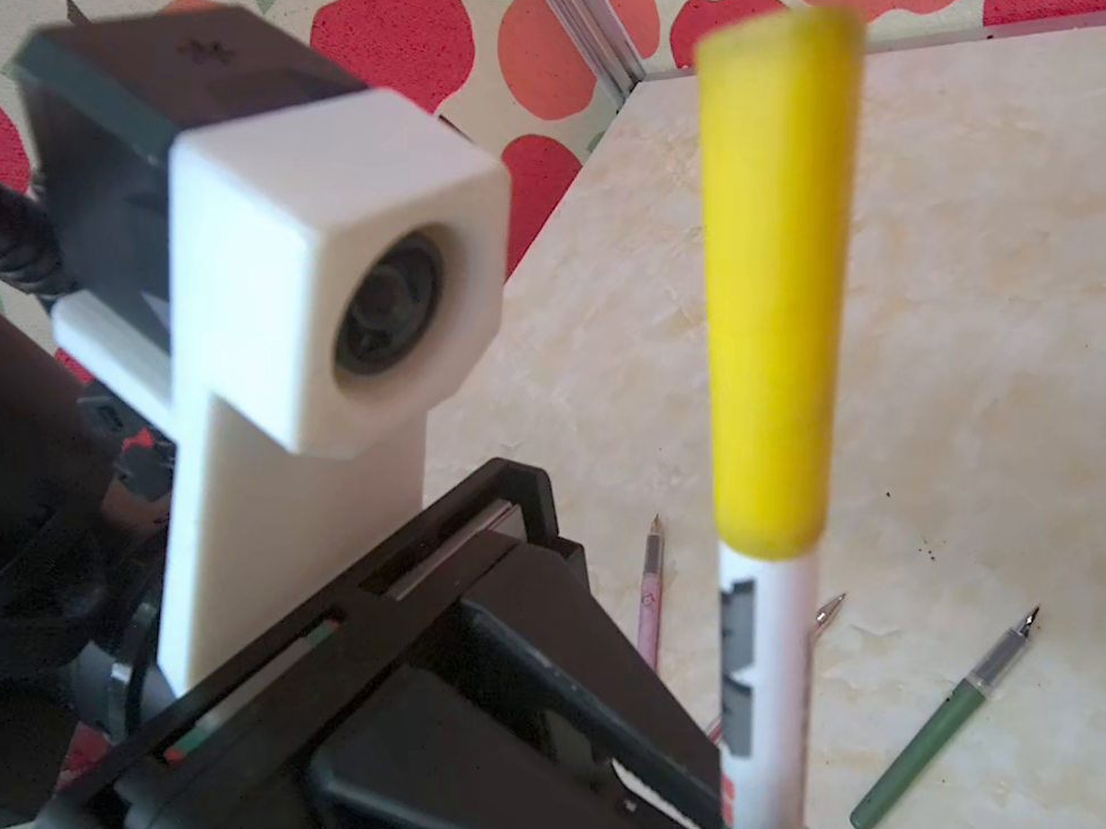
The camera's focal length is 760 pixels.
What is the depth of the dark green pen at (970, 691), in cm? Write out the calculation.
Physical size ~ 12.3 cm
Edge pixels: (854, 827), (1038, 613)
Size in pixels = sqrt((1038 - 854)**2 + (827 - 613)**2) = 282 px
Distance = focal length * physical size / size in pixels = 760 * 12.3 / 282 = 33.1 cm
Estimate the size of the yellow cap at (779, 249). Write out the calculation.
Physical size ~ 4.0 cm
Edge pixels: (779, 12), (779, 559)
Size in pixels = 559 - 12 = 547 px
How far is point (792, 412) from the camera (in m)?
0.062
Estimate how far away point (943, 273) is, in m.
0.469
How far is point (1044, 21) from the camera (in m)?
0.546
